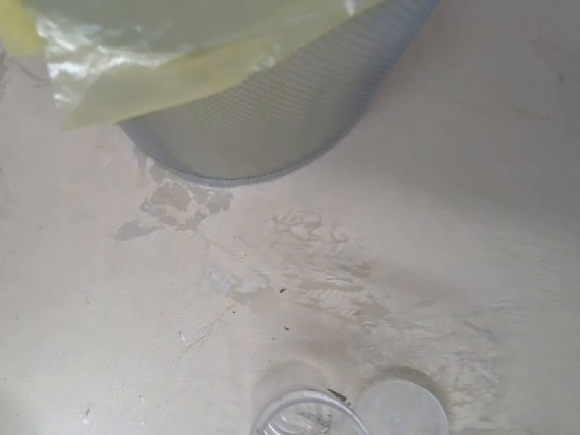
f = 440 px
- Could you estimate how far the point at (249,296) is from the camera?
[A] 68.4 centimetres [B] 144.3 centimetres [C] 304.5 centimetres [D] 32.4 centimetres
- [D] 32.4 centimetres
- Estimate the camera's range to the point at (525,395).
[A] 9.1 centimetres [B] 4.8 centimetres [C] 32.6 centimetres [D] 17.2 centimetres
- [C] 32.6 centimetres
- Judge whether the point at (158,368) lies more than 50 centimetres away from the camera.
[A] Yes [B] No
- [B] No
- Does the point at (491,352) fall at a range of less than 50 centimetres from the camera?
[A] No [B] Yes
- [B] Yes
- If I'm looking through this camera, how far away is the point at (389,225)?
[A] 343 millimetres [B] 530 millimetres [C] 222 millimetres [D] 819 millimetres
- [A] 343 millimetres
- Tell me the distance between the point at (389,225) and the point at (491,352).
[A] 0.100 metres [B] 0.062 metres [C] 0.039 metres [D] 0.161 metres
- [A] 0.100 metres
